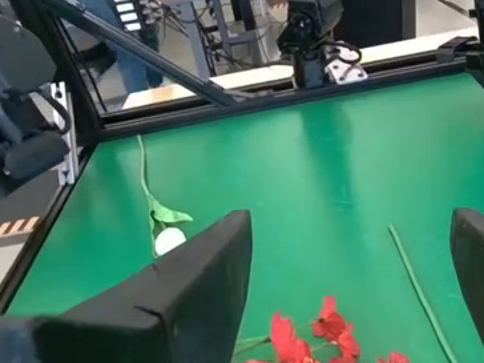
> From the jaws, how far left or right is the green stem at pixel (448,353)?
right 9.2 cm
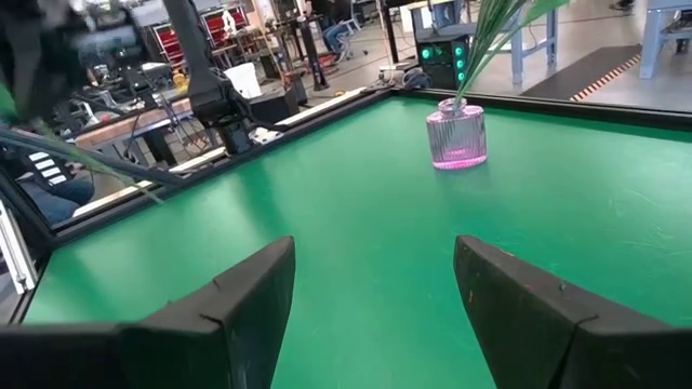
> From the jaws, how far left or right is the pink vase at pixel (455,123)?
right 12.4 cm
